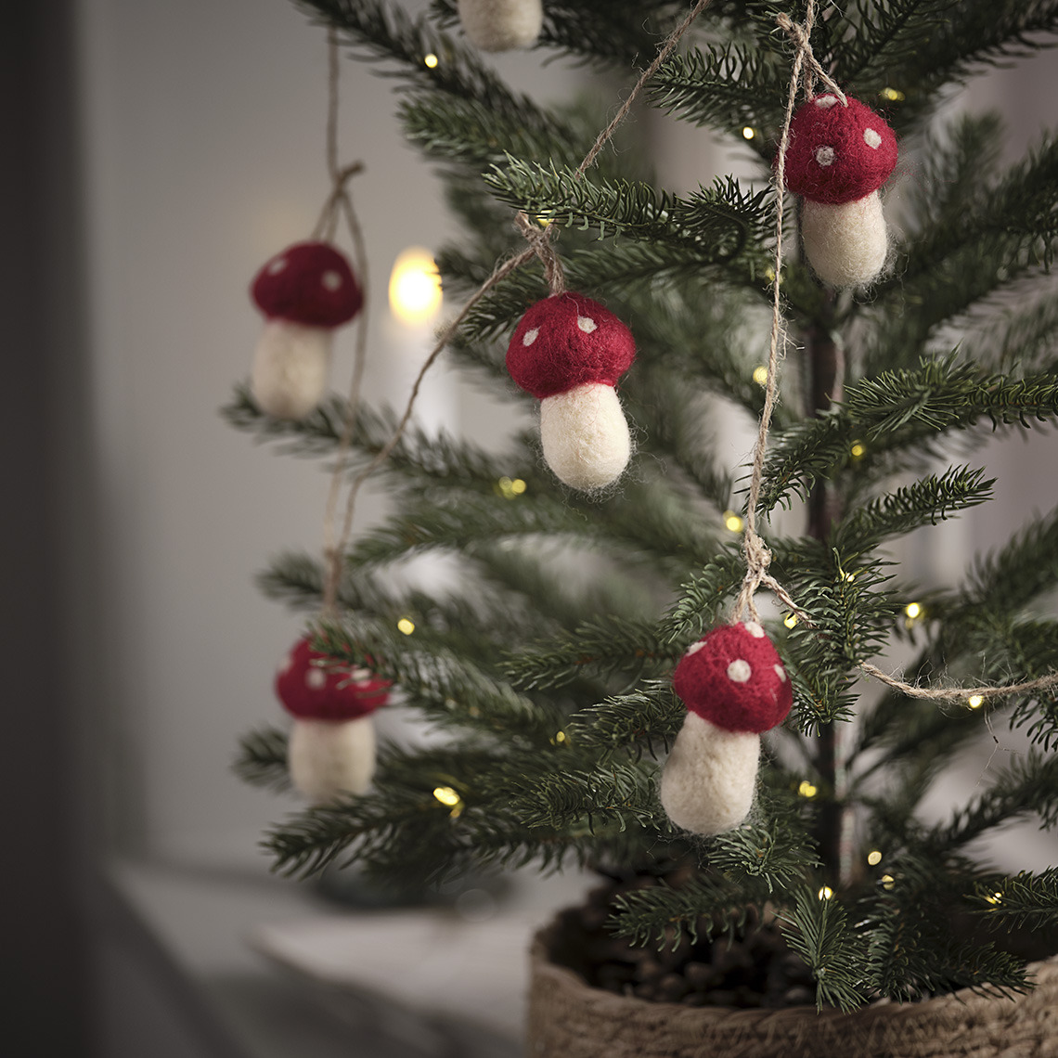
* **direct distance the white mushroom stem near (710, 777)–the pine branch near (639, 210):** 186 millimeters
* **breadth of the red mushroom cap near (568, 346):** 41 millimeters
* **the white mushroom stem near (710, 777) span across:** 29 millimeters
